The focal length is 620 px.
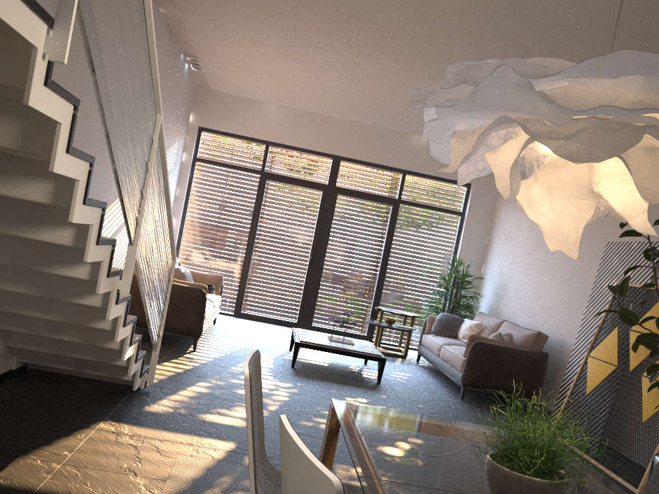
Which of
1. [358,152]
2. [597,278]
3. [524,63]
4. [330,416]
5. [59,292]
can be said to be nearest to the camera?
[524,63]

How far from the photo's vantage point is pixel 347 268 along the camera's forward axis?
10301mm

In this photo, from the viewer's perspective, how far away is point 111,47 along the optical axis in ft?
7.78

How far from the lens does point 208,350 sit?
687cm

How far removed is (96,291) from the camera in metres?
3.03

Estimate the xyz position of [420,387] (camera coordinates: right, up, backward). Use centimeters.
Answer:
(105, -163, -712)

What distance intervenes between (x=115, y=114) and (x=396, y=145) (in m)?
7.92

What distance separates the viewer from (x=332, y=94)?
8.44 meters

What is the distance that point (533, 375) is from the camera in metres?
6.92

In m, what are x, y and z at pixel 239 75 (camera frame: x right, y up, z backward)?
(-1.21, 2.29, -8.38)

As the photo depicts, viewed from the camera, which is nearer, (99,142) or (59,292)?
(59,292)

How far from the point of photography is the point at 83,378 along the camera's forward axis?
4766 mm

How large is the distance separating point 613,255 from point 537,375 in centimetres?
156

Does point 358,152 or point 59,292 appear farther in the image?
point 358,152

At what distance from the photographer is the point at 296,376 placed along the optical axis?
21.1 ft

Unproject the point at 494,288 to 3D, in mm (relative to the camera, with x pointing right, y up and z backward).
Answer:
(2544, -647, -9601)

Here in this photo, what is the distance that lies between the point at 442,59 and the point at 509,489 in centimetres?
519

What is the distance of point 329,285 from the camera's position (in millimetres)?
10277

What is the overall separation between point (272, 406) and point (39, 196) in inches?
119

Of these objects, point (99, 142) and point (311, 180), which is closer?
point (99, 142)

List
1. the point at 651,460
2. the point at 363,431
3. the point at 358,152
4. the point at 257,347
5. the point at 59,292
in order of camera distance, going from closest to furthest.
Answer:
the point at 363,431, the point at 59,292, the point at 651,460, the point at 257,347, the point at 358,152

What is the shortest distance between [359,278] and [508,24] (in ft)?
19.0

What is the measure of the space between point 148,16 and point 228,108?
23.8 feet
